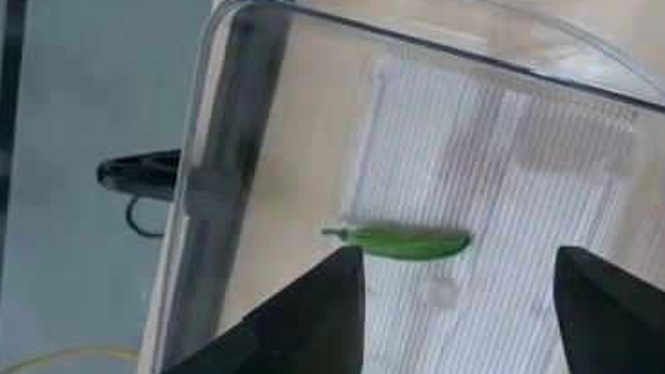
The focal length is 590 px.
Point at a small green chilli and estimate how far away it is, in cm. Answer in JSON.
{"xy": [406, 244], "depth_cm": 27.8}
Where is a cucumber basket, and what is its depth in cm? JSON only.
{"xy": [426, 124], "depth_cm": 27.0}
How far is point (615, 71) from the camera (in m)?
0.239
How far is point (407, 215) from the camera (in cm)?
28.1
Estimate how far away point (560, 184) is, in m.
0.253
